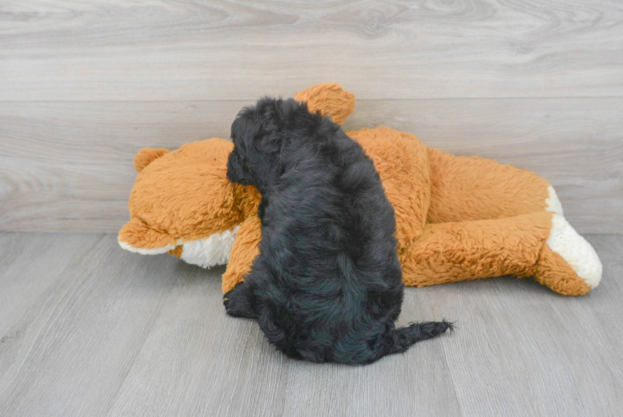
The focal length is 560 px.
1. The orange plush toy located at [416, 186] less wide than 400 millimetres?
A) Yes
B) No
A)
2. Estimate how far from the lens the orange plush toy located at [416, 186] is.
A) 574 millimetres
B) 1931 millimetres
C) 1052 millimetres
D) 313 millimetres
A)
3. what length is the orange plush toy located at [416, 186]
A) 297 millimetres
B) 470 millimetres
B)
